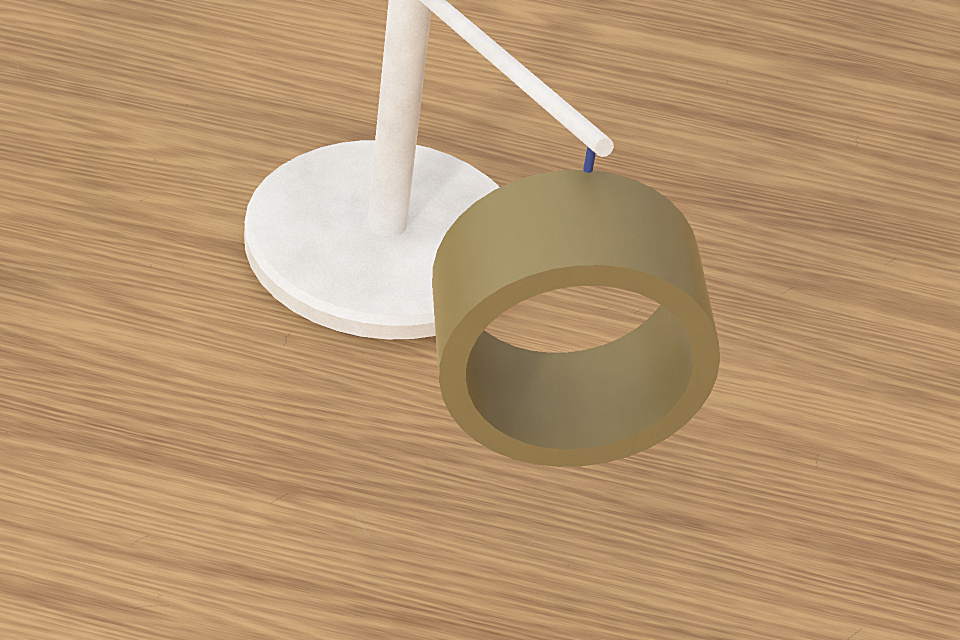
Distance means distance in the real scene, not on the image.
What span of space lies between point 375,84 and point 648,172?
141 millimetres

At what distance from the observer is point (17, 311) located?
0.86 meters

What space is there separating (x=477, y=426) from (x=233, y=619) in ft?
0.42

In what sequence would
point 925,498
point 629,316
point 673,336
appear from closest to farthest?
point 673,336 → point 925,498 → point 629,316

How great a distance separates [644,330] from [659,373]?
0.03 m

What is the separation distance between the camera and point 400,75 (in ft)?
2.75

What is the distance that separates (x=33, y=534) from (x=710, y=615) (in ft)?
0.84

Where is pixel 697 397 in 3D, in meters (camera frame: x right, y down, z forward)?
(0.074, 0.026, 0.692)

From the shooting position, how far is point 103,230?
0.90 meters

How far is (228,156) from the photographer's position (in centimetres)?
94.8

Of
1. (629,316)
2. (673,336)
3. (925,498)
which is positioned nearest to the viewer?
(673,336)

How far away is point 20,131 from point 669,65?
12.82 inches

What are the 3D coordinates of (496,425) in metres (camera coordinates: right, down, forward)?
(0.006, 0.036, 0.697)

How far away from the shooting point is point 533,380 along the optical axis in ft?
2.39

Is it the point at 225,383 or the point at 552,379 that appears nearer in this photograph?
the point at 552,379

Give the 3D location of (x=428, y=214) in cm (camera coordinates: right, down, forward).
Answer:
(-2.3, -4.7, 91.1)

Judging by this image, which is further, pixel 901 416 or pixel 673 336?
pixel 901 416

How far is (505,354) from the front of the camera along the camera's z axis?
0.73 m

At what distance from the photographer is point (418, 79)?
0.84 m

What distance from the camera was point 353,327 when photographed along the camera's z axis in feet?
2.83

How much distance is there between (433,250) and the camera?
89.3 centimetres

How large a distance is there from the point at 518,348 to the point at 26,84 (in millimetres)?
349

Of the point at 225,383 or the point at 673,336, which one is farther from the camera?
the point at 225,383
